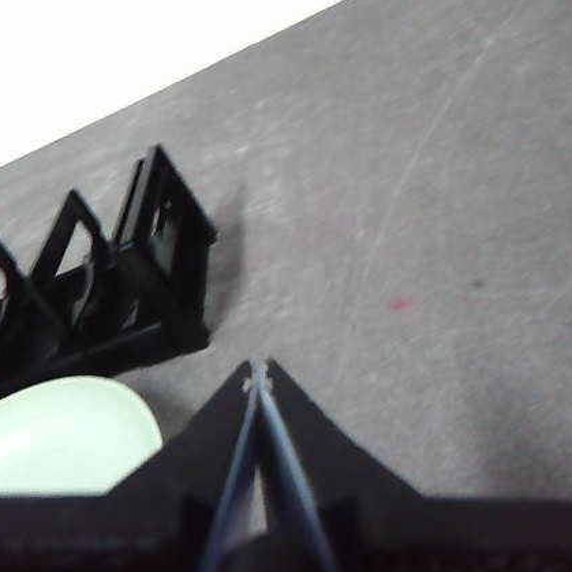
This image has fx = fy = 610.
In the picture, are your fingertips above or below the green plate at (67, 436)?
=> above
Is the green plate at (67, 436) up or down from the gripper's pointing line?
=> down
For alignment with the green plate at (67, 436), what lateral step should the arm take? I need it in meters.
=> left by 0.104 m
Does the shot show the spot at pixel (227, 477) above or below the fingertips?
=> below
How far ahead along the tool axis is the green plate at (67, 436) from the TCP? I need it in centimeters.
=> approx. 16.3 cm
